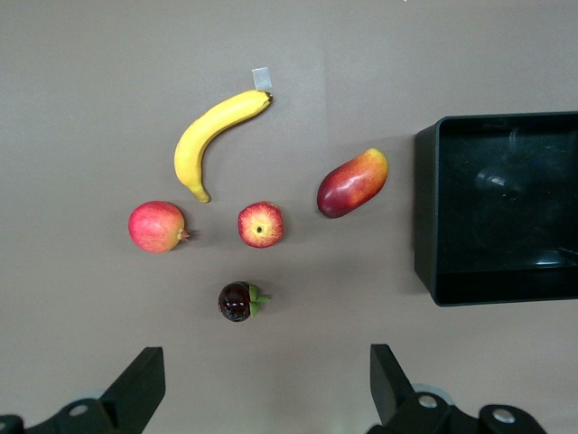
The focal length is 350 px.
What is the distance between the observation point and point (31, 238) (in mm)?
563

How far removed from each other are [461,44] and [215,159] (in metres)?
0.395

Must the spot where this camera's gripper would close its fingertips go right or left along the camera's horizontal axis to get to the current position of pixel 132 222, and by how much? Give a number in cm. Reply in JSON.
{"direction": "left", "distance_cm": 21.5}

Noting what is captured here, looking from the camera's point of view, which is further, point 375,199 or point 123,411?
point 375,199

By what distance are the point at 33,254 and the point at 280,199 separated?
416mm

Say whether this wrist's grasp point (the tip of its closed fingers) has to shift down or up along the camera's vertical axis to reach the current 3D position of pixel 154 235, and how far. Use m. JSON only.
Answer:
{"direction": "up", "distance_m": 0.042}

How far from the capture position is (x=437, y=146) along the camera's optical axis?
0.434 m

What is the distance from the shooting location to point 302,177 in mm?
540

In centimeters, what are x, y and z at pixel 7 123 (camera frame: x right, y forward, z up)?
(-42.9, 52.5, 14.7)

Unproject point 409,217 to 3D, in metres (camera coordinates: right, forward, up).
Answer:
(0.186, 0.552, 0.006)

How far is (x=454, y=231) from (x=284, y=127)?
1.034 ft

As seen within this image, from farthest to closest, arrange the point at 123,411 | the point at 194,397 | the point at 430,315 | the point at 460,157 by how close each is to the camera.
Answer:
the point at 194,397 > the point at 430,315 > the point at 460,157 > the point at 123,411

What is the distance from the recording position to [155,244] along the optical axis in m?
0.499

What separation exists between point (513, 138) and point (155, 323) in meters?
0.644

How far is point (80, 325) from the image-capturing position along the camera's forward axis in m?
0.597

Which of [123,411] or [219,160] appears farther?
[219,160]

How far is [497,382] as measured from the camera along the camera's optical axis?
0.615m

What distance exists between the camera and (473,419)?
0.103 m

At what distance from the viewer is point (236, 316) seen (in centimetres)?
52.6

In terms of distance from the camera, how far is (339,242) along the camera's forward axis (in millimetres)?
562

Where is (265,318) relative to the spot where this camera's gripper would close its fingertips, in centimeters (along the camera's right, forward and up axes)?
(-3.5, 42.7, -10.3)

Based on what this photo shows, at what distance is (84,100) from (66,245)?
0.760ft

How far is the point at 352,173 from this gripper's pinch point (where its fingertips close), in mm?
361

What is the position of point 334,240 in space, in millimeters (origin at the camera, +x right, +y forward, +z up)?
(68, 561, -30)

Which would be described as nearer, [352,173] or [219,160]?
[352,173]

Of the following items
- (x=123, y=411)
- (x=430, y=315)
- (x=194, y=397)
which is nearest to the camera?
(x=123, y=411)

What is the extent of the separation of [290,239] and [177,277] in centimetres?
19.7
